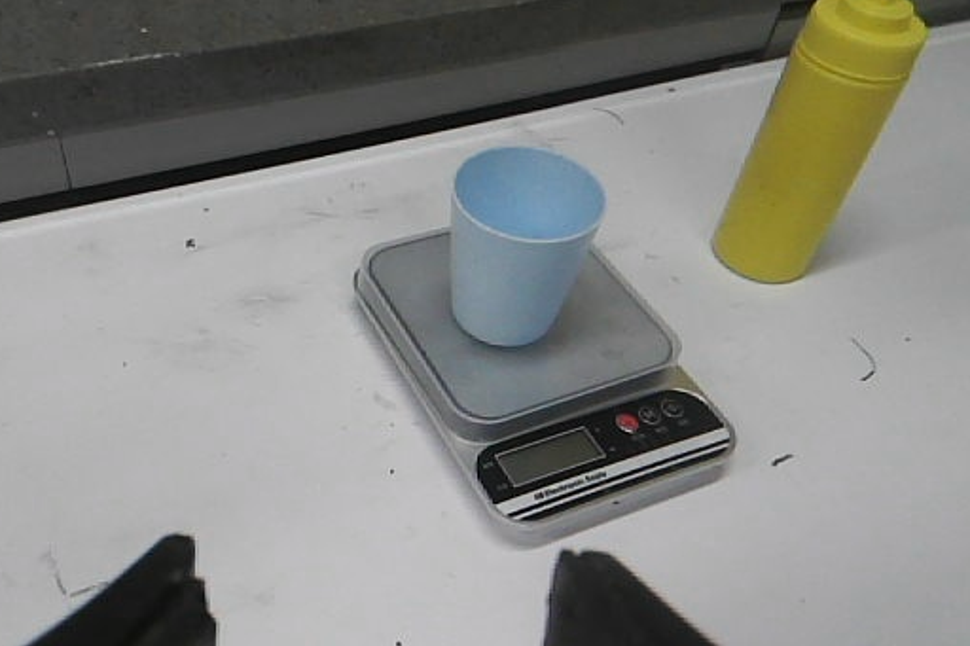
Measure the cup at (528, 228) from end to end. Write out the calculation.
Actual size ≈ 9.8 cm
Edge pixels: (528, 148), (528, 341)
Apparent size = 341 - 148 = 193 px
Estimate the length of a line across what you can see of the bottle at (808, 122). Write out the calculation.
Actual size ≈ 6.0 cm
Edge pixels: (771, 104), (867, 152)
Apparent size = √((867 - 771)² + (152 - 104)²) = 107 px
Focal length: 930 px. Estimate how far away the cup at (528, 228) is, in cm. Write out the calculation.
Distance = focal length × actual size / apparent size = 930 × 9.8 / 193 = 47.2 cm
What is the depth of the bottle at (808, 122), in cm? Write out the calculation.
Distance = focal length × actual size / apparent size = 930 × 6.0 / 107 = 52.1 cm
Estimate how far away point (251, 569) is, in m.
0.439
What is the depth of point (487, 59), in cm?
66.9
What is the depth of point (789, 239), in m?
0.581
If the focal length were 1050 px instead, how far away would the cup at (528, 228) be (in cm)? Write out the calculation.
Distance = focal length × actual size / apparent size = 1050 × 9.8 / 193 = 53.3 cm
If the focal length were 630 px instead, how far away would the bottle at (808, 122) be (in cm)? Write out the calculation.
Distance = focal length × actual size / apparent size = 630 × 6.0 / 107 = 35.3 cm
